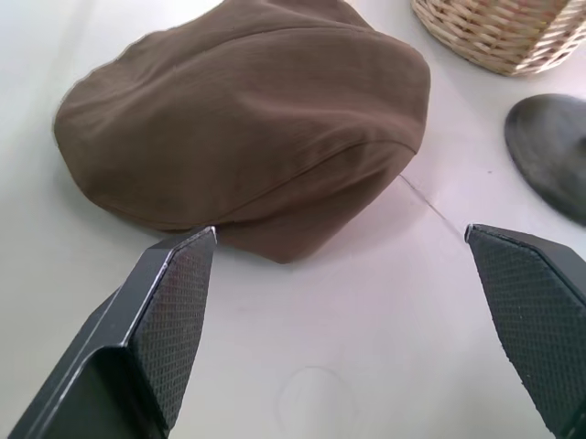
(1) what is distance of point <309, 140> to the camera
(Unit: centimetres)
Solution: Maybe 17.1 cm.
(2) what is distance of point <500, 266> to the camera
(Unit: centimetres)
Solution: Maybe 8.7 cm.
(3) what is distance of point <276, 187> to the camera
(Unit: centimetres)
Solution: Maybe 17.5 cm.
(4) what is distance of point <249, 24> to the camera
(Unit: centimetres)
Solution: Maybe 19.9 cm.
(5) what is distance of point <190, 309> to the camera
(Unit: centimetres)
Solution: Maybe 8.1 cm.
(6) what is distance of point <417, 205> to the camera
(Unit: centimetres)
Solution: Maybe 25.9 cm.
